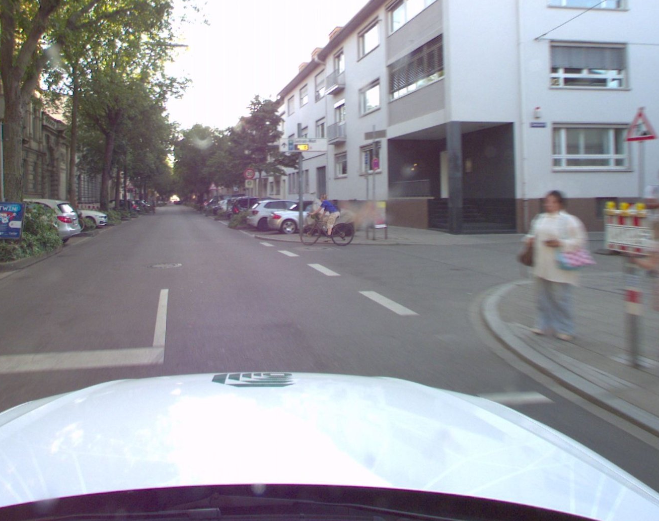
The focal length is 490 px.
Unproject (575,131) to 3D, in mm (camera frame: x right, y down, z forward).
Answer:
(10747, -5823, 23332)

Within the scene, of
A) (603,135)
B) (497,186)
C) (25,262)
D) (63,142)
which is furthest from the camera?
(63,142)

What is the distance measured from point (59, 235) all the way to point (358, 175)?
16.7 meters

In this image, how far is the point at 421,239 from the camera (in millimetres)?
17155

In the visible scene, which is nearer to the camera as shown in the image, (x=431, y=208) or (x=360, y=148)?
(x=431, y=208)

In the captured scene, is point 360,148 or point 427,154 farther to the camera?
point 360,148

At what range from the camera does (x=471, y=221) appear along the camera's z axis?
2077cm

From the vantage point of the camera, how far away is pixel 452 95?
1793cm

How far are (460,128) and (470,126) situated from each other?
1.39m

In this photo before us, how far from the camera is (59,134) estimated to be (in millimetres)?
36369

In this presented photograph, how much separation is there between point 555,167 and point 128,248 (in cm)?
1553

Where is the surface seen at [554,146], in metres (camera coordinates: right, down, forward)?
(8.15, -4.28, 19.28)

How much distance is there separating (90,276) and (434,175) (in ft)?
59.5

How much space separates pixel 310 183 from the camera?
3618cm

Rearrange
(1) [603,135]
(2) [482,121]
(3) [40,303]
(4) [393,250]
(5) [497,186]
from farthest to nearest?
(1) [603,135] → (5) [497,186] → (2) [482,121] → (4) [393,250] → (3) [40,303]

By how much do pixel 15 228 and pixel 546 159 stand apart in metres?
17.8

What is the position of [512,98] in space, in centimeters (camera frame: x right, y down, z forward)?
(660, -595, 1858)

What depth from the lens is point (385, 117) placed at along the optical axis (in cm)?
2318

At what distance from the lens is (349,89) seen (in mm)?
27264

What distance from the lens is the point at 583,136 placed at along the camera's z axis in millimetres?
20139

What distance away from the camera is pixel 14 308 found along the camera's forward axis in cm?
652

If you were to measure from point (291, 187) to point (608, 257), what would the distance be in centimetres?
3158

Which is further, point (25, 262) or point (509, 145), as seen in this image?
point (509, 145)
